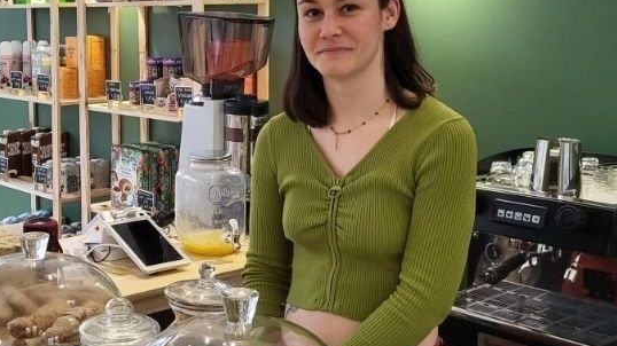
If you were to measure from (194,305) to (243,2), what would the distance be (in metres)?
1.88

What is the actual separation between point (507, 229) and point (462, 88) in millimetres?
740

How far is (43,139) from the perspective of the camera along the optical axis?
13.8 ft

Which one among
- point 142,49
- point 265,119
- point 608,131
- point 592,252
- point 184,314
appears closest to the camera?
point 184,314

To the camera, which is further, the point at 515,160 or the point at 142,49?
the point at 142,49

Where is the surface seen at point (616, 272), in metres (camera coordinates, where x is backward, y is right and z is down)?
(-2.08, 0.70, 0.22)

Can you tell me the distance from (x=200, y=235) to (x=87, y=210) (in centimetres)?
156

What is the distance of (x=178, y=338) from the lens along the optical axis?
1.25m

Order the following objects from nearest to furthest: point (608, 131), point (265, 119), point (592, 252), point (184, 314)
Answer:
1. point (184, 314)
2. point (592, 252)
3. point (608, 131)
4. point (265, 119)

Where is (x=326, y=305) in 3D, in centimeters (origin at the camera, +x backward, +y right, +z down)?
(-170, 3, 25)

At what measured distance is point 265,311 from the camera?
1.84 metres

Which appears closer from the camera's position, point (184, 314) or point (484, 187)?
point (184, 314)

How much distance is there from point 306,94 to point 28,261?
2.10ft

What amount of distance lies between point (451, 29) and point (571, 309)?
95 centimetres

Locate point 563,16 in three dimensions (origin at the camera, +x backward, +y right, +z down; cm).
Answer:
(-245, 69, -43)

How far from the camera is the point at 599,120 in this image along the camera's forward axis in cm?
242

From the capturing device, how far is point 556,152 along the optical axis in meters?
2.10

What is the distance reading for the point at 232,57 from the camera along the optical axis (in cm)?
283

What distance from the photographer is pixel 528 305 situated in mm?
2201

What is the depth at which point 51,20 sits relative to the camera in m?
3.90

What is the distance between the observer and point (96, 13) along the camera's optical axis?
3.99 m

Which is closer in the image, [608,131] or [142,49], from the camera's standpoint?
[608,131]

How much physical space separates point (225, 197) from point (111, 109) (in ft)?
4.37
